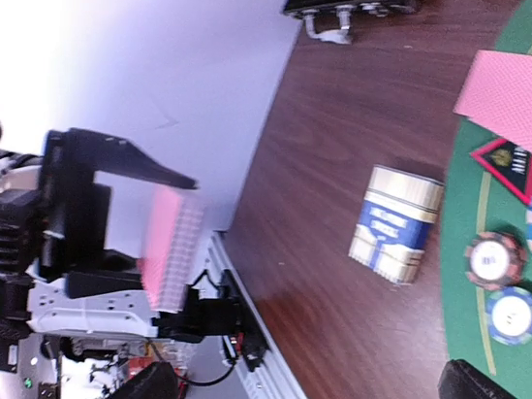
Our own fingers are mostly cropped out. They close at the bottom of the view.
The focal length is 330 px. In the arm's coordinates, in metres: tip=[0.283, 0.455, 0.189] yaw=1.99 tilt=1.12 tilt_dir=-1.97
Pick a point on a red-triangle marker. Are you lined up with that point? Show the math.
Red-triangle marker: pixel (513, 164)
Spot straight below the gripper: (506, 330)
Error right in the image ≈ 0.023 m
Error up in the image ≈ 0.111 m
Image right, in the arm's axes = (cos(yaw), sin(yaw)) = (cos(1.99), sin(1.99)) = (-0.407, 0.913)
Image up, in the arm's axes = (-sin(yaw), cos(yaw)) = (-0.913, -0.407)
Move = error right × image right + error up × image up = 0.023 × (-0.407, 0.913) + 0.111 × (-0.913, -0.407) = (-0.111, -0.024) m
New position = tip + move = (0.283, 0.455) + (-0.111, -0.024) = (0.172, 0.431) m
Length of the move = √((-0.111)² + (-0.024)²) = 0.114 m
Lined up (within 0.02 m)? 0.114 ≥ 0.02, so no
